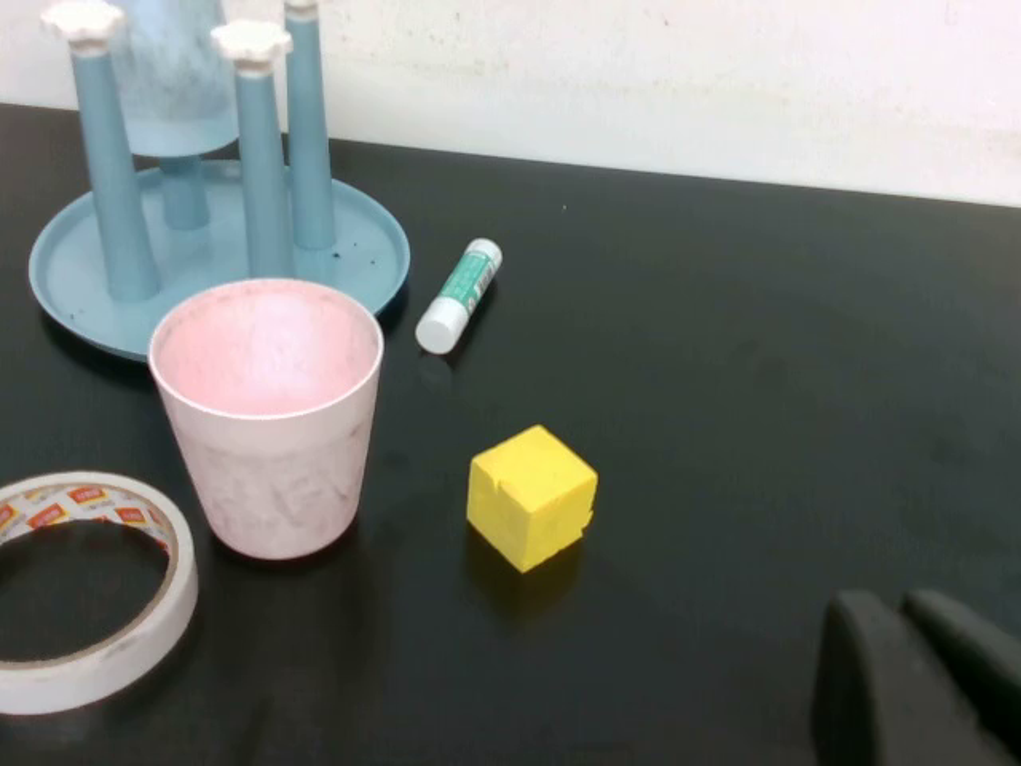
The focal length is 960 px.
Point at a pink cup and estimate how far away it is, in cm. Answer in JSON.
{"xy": [273, 422], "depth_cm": 30.3}
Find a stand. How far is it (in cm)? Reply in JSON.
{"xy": [64, 280], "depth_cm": 45.2}
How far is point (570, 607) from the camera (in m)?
0.349
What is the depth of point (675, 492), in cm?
39.8
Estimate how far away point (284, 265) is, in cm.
43.5
